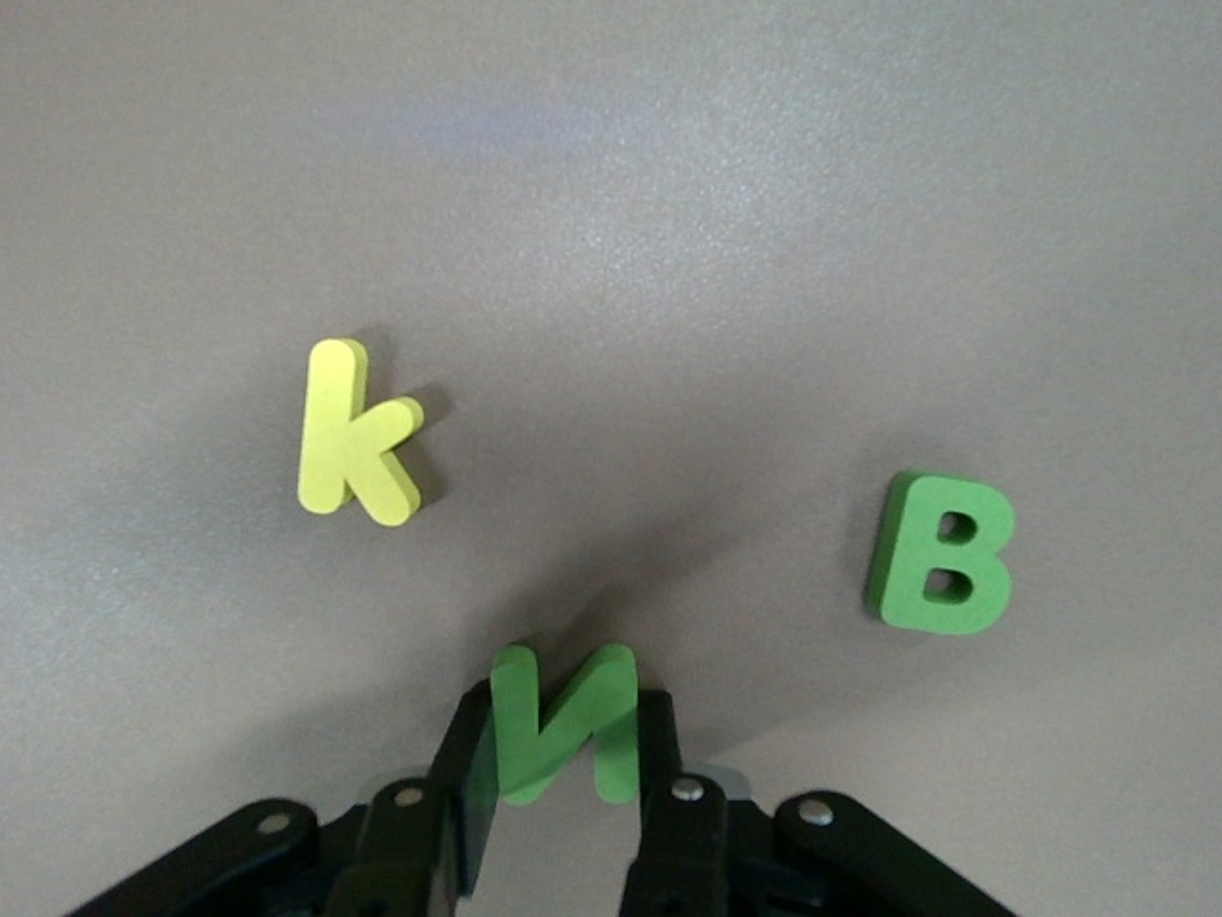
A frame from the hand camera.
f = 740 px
[INFO] the chunky bright green toy letter at pixel (940, 581) measured width (inches): 0.9
[INFO] estimated depth of the chunky bright green toy letter at pixel (940, 581) (inches): 5.8
